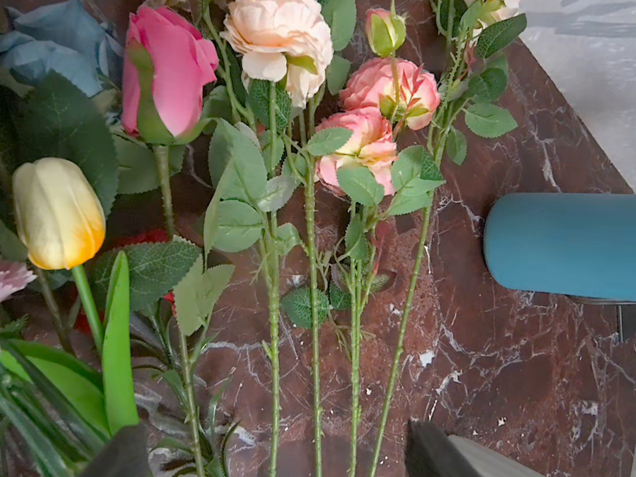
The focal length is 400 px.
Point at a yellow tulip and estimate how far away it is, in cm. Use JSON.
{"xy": [59, 213], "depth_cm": 16.1}
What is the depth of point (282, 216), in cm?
31.0
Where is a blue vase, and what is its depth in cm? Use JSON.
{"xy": [632, 248], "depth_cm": 32.7}
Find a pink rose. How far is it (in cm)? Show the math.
Location: (369, 92)
Opposite edges: (350, 77), (439, 104)
Span in the image = √((439 - 350)² + (104 - 77)²) = 93 px
Real span ≈ 6.9 cm
Distance from the camera = focal length · real span / span in the image = 400 · 6.9 / 93 = 29.7 cm
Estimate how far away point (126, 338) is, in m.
0.195
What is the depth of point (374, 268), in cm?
32.1
